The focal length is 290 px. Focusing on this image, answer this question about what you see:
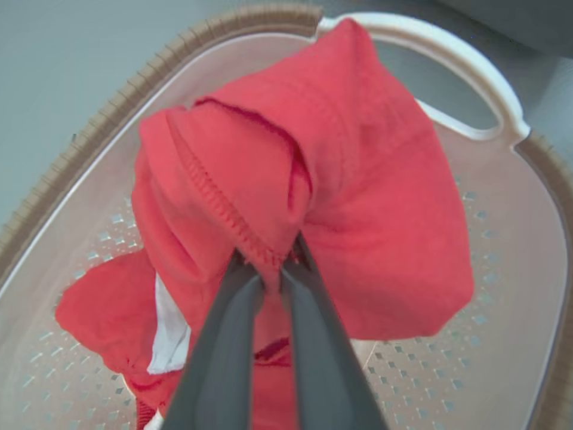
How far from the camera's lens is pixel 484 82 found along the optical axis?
12.3 centimetres

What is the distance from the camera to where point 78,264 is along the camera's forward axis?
0.174 m

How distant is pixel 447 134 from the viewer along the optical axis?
156 millimetres

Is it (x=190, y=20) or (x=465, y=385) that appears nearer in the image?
(x=465, y=385)

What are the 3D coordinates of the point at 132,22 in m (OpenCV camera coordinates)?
(-0.180, -0.226, 0.323)

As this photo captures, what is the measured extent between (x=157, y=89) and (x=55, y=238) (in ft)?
0.314

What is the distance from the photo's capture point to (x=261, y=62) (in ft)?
0.555

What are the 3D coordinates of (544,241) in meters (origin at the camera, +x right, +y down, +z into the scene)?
(0.122, 0.013, 0.137)

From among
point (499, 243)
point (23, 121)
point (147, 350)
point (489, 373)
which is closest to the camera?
point (489, 373)

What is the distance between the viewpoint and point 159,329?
188 millimetres

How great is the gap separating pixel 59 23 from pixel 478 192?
46.1 centimetres

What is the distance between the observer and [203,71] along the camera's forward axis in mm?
163

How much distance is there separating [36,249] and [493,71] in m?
0.230

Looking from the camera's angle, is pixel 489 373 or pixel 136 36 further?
pixel 136 36

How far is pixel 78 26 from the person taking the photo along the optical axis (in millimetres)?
319

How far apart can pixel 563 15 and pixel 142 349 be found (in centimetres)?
40.4

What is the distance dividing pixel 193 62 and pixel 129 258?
0.131 m

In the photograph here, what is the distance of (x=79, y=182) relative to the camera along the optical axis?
0.477 ft

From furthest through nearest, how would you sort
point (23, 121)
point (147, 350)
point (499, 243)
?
1. point (23, 121)
2. point (147, 350)
3. point (499, 243)

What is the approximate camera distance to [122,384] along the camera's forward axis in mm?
219

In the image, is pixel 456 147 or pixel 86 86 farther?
pixel 86 86

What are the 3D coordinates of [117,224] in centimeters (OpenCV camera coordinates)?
(-11.1, 0.6, 18.8)
